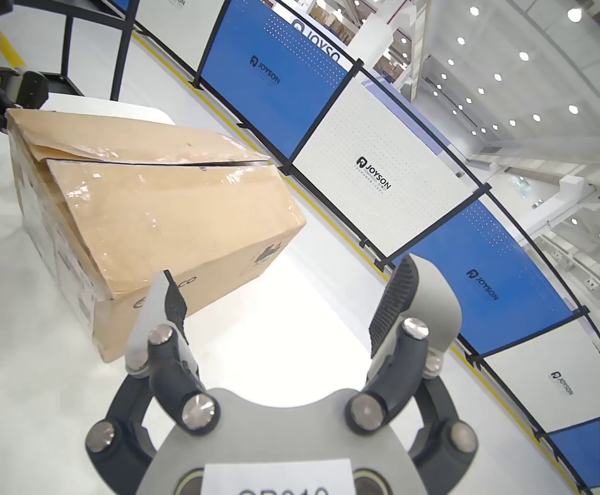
Distance from point column 491, row 377 to the box at column 154, row 206? Reply in plain English. -> The box at column 154, row 206 and point column 491, row 377 sit about 3.32 meters from each other.
How far into the scene is the box at column 154, row 206, counting from the camera? Reply in plain English. -> The image puts the box at column 154, row 206 at a depth of 0.23 meters.
How far away from the viewer does point column 122, row 205 sit? Reply in plain English. -> Point column 122, row 205 has a depth from the camera of 0.21 meters.
